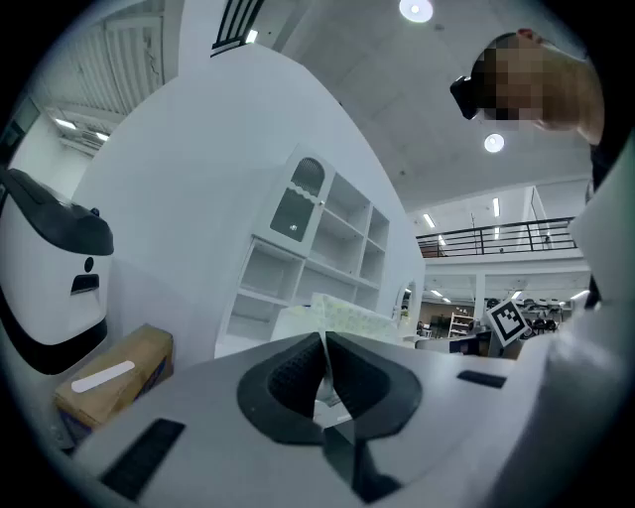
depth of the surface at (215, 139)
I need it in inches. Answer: Approximately 29.0 inches.
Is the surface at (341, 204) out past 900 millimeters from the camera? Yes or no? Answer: Yes.
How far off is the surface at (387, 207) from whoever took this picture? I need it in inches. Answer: Approximately 67.7 inches.
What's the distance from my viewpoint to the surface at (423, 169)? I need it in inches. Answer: Approximately 163.2 inches.
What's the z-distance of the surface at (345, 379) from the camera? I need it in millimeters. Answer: Approximately 81 millimeters.
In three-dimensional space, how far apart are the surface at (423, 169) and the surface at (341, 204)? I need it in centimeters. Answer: Approximately 513.5 centimeters.
